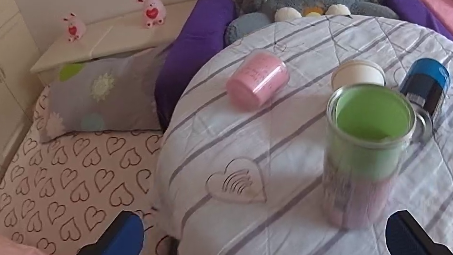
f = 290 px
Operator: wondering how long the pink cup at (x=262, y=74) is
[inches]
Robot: I make the pink cup at (x=262, y=74) about 3.4 inches.
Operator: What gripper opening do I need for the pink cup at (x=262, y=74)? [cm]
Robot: The pink cup at (x=262, y=74): about 5.7 centimeters.
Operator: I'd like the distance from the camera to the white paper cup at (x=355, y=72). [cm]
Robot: Roughly 33.9 centimeters.
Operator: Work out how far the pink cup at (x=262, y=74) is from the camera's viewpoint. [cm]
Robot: The depth is 37.4 centimeters.
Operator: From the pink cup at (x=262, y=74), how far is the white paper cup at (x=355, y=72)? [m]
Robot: 0.117 meters or so.
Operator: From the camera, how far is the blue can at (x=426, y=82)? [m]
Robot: The blue can at (x=426, y=82) sits about 0.319 meters away.
